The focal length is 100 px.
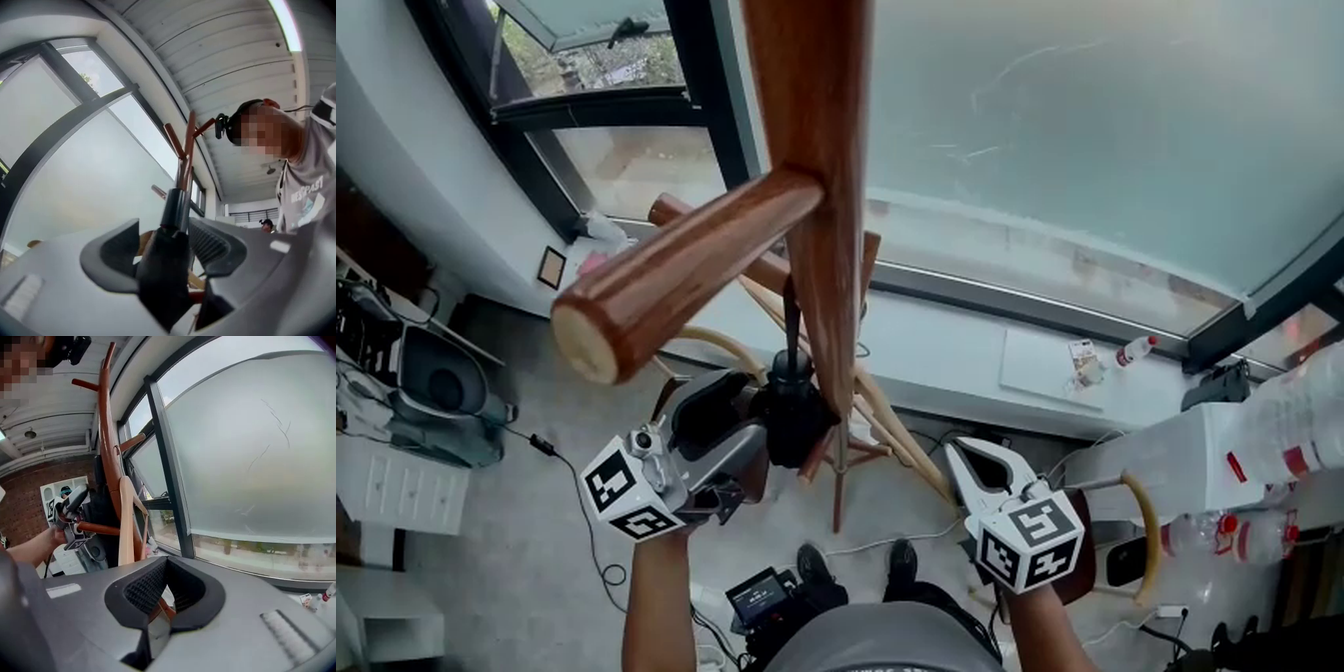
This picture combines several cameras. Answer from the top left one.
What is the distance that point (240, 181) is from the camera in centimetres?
252.0

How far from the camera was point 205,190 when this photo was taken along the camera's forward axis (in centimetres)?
255.3

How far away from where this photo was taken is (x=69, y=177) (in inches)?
18.67

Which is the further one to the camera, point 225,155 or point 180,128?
point 225,155

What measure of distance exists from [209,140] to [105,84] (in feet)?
5.917

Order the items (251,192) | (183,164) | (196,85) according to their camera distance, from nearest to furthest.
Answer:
(183,164), (196,85), (251,192)

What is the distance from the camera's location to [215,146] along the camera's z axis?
1.884m

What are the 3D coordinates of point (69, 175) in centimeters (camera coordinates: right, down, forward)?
(-61.9, 4.5, 47.6)

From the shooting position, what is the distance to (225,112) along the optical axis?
1350mm

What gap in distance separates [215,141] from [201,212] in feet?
4.964

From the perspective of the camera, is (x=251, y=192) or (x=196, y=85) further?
(x=251, y=192)

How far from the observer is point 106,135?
741mm

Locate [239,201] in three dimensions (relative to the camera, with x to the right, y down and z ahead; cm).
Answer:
(237.6, 109.3, 289.9)

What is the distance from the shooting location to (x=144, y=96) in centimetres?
115.9

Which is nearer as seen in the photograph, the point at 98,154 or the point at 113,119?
the point at 98,154

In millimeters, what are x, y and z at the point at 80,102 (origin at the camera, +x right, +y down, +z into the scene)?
(-687, -530, 555)

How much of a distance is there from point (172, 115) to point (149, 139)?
477 millimetres

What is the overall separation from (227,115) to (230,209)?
7.191 meters

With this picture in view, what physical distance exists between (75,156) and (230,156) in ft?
7.996

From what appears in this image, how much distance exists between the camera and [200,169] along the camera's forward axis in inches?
79.76

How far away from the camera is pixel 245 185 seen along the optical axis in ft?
8.450

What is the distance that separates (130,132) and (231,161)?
211.5 centimetres

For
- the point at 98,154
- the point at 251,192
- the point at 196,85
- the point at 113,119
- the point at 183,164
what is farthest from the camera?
the point at 251,192
